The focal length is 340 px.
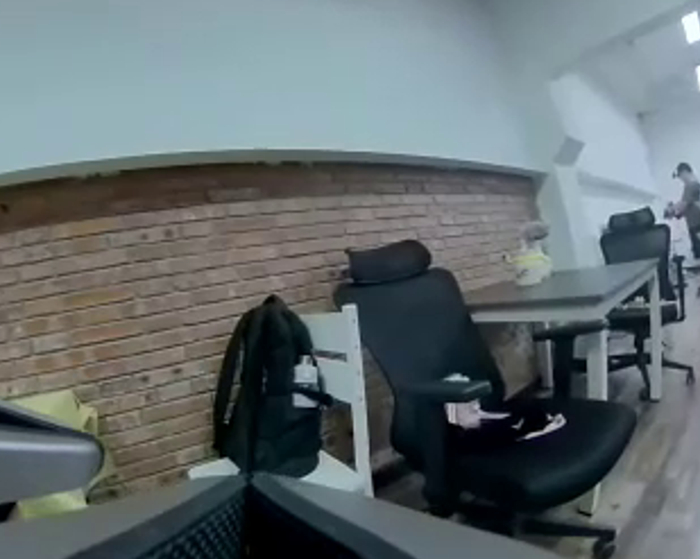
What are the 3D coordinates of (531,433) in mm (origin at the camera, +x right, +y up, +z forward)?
(489, -384, 836)

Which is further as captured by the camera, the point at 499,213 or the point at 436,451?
the point at 499,213

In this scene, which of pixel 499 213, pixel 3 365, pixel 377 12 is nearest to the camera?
pixel 3 365

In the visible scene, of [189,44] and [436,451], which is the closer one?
[436,451]

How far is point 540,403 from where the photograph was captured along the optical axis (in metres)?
0.989

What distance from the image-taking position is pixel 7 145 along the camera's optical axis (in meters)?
0.646

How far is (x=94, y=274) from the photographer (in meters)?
0.863

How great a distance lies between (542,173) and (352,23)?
1.642 metres

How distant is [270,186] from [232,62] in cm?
49.1

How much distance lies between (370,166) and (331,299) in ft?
2.169

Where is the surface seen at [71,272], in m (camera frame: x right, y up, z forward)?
(-0.840, 0.039, 0.822)

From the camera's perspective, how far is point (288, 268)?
126.6cm

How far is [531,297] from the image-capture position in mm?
1198

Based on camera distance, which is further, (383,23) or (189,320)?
(383,23)

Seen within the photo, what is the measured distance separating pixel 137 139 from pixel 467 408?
1.314 m

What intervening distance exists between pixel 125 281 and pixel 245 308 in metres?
0.419

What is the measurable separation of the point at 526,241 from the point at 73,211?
1.976m

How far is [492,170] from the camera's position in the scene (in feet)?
6.820

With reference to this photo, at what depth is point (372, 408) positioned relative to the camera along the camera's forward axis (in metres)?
1.399

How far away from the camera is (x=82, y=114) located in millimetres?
787

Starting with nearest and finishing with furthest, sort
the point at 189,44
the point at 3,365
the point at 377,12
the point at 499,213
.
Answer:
1. the point at 3,365
2. the point at 189,44
3. the point at 377,12
4. the point at 499,213

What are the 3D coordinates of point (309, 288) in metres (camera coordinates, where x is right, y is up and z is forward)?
(-0.153, -0.033, 1.304)

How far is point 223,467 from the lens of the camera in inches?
34.63
